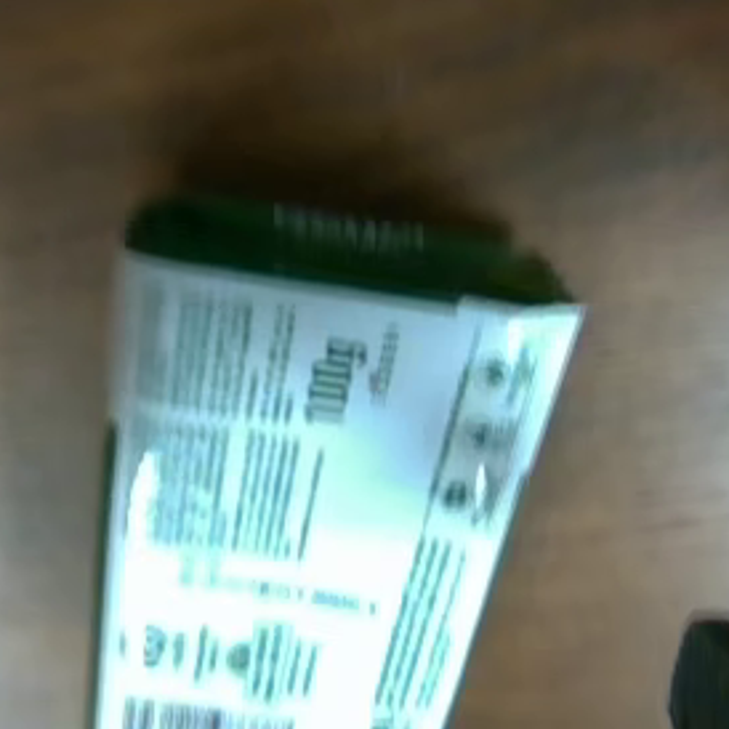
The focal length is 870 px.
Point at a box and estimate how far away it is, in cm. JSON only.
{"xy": [344, 344], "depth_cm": 10.2}
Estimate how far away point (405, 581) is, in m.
0.117
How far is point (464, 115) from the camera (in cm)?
11.9
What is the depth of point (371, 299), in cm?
10.0
